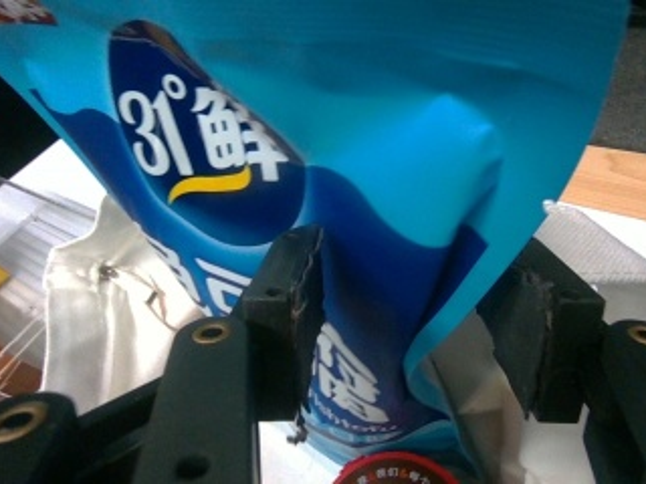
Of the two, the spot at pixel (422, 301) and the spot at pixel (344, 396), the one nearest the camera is the spot at pixel (422, 301).
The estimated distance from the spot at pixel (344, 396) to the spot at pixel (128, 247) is 176 mm.
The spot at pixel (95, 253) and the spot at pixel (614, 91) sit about 1476 mm from each other.
